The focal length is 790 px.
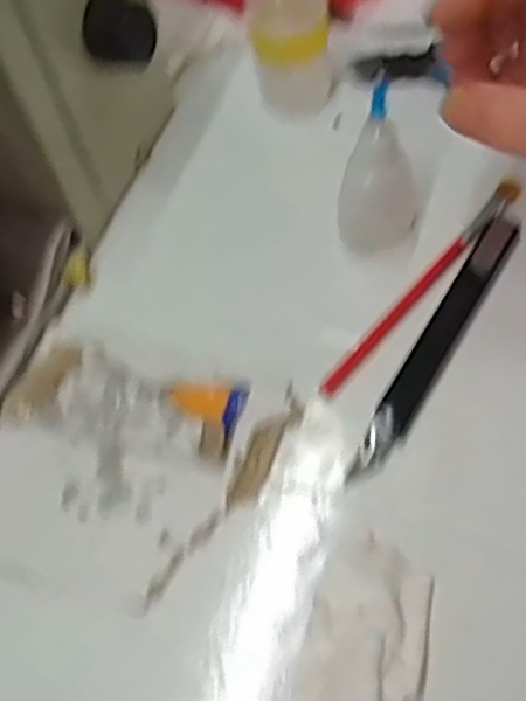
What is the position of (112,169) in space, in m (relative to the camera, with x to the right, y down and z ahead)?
(-0.069, -0.084, 0.376)

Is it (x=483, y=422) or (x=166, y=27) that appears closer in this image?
(x=483, y=422)

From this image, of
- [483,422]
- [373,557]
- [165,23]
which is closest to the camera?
[373,557]

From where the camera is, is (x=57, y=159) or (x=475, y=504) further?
(x=57, y=159)

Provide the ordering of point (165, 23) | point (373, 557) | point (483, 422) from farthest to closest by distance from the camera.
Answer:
1. point (165, 23)
2. point (483, 422)
3. point (373, 557)

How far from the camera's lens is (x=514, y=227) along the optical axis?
35.9cm

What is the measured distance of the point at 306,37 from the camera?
382mm

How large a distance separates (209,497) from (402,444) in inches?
3.13

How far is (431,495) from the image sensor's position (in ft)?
1.00

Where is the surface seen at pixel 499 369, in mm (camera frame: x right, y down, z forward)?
(103, 8, 334)

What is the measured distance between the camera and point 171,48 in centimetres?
44.3

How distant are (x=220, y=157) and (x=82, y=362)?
5.95 inches

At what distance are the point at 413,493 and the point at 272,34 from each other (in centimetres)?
22.7

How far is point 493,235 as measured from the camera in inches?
14.12

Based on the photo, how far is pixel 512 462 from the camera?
12.22 inches

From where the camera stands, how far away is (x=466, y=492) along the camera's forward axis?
0.31 metres

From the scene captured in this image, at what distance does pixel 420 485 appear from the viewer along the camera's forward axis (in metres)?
0.31

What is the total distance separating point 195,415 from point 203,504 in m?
0.04

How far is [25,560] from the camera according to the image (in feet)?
1.01

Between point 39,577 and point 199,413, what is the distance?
86 millimetres

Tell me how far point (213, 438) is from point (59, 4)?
17.7cm

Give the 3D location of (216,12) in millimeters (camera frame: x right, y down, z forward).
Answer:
(-25, -186, 442)

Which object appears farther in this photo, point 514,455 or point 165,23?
point 165,23
